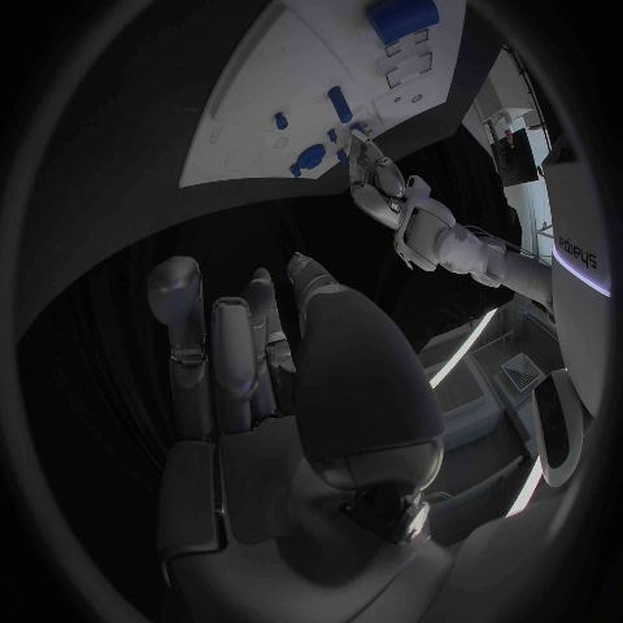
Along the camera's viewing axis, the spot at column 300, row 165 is 0.31 m out.
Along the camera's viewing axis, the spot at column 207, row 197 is 0.26 m out.
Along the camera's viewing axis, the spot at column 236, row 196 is 0.33 m out.
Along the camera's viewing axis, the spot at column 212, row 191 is 0.26 m out.
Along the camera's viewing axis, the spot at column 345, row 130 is 0.26 m out.
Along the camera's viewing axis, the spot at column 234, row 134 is 0.16 m out.
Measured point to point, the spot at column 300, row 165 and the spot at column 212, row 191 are 0.18 m apart.
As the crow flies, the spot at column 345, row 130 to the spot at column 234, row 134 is 0.22 m.
